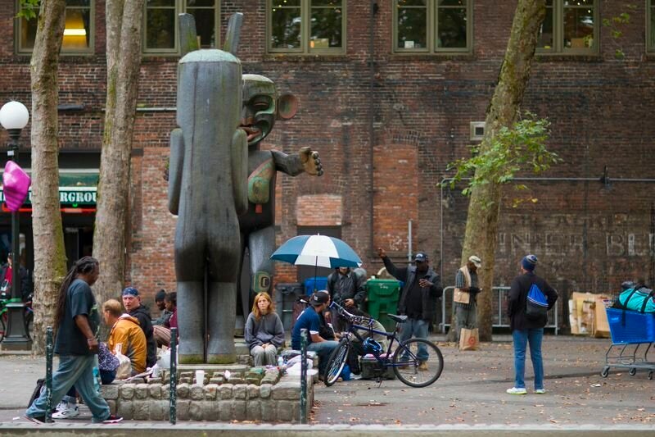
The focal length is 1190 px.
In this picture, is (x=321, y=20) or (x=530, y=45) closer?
(x=530, y=45)

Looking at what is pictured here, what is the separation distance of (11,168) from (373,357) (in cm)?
877

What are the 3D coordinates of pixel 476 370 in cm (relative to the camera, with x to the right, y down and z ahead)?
(238, 243, 1894)

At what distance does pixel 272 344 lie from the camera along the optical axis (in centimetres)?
1529

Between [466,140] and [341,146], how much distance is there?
294 cm

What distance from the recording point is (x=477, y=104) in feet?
92.2

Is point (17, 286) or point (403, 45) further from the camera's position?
point (403, 45)

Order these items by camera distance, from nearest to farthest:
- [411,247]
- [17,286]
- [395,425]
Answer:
[395,425] → [17,286] → [411,247]

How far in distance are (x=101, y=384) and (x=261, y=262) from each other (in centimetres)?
303

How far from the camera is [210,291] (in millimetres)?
13008

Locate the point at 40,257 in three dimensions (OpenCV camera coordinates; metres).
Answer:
(-4.99, 0.68, 20.66)

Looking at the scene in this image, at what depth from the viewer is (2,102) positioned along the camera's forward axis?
28.2m

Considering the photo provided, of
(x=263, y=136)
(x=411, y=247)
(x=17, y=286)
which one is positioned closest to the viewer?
(x=263, y=136)

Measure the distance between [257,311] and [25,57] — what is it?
50.5 feet

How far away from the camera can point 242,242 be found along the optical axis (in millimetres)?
15156

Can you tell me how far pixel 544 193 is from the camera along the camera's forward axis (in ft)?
92.0

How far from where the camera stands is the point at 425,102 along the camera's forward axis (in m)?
28.1

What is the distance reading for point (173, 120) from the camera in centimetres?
2825

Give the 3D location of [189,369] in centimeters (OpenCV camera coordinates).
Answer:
(-150, 164, 1290)

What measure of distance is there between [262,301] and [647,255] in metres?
15.2

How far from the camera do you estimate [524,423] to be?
12711mm

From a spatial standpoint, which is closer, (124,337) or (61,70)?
(124,337)

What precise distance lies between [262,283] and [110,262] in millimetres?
6968
